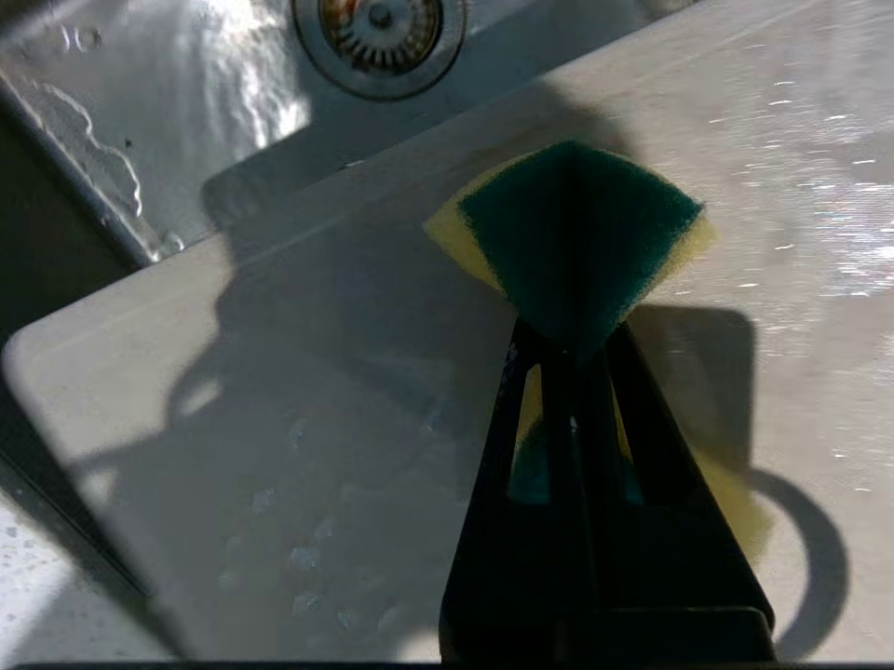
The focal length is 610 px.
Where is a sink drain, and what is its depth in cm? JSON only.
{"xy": [381, 43], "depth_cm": 43.9}
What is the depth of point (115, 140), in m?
0.41
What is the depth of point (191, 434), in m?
0.14
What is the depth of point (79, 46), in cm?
40.0
